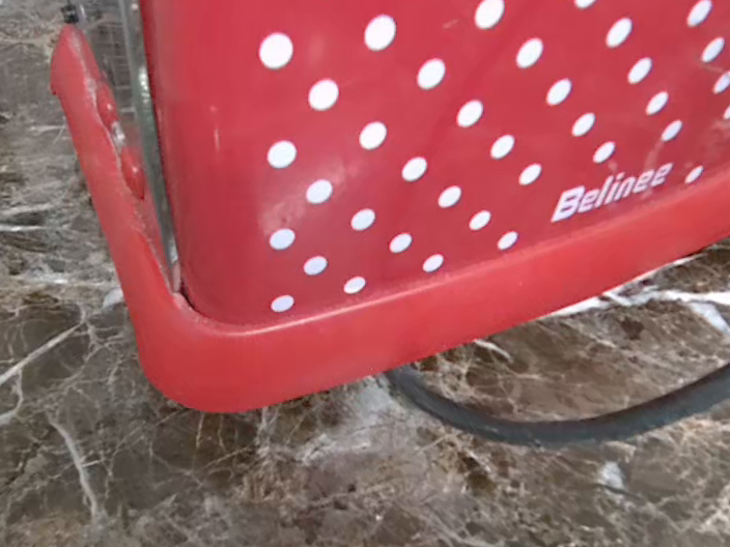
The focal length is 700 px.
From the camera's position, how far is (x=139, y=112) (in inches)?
5.81

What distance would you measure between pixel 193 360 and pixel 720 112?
165 mm

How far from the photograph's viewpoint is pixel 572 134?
18.3 cm

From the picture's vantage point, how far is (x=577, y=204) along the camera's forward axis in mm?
208

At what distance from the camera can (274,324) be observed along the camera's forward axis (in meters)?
0.187

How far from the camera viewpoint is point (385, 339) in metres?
0.203

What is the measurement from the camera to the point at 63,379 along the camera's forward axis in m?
0.216

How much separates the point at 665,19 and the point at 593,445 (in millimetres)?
116

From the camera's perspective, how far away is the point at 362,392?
0.726 feet

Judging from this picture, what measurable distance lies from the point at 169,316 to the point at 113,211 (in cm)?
4.5

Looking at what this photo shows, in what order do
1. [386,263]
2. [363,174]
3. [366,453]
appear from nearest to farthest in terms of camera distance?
[363,174] → [386,263] → [366,453]

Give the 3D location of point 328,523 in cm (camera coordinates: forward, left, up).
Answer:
(19.4, 1.1, -6.6)

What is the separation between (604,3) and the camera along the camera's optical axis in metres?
0.155

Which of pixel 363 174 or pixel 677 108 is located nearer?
pixel 363 174

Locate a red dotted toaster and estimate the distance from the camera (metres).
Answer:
(467, 36), 0.145 metres

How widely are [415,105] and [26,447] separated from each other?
0.484 feet

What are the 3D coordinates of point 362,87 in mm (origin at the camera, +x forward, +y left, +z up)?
(143, 1, 35)

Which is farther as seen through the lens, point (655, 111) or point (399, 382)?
point (399, 382)
